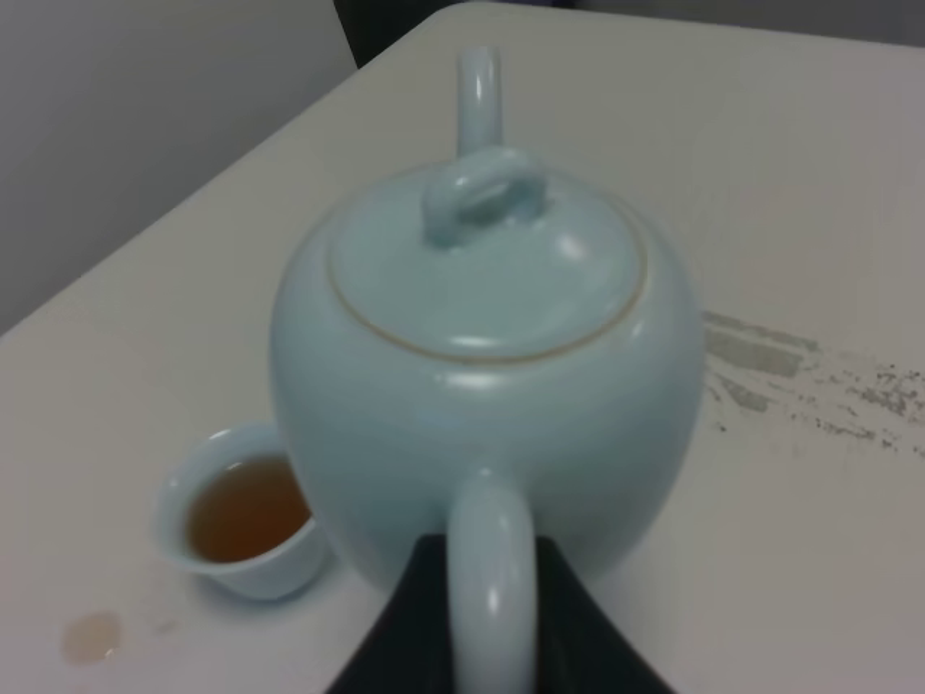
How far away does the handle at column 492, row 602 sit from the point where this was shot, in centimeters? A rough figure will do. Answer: approximately 9 cm
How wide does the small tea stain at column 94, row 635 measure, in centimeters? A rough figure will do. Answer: approximately 2 cm
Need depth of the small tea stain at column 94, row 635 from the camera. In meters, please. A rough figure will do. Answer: approximately 0.29 m
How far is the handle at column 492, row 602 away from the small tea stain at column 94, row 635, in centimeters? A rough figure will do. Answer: approximately 24 cm
